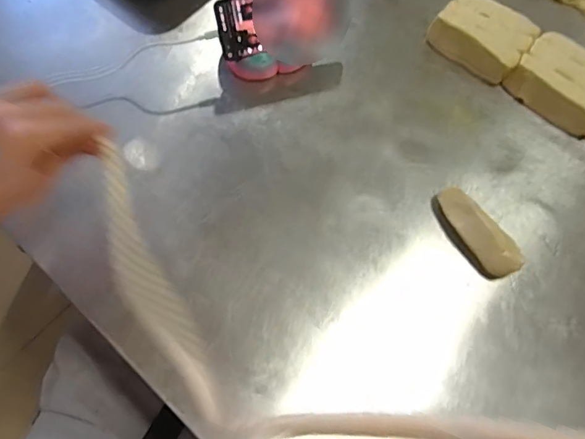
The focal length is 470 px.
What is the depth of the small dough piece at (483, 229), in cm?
50.9
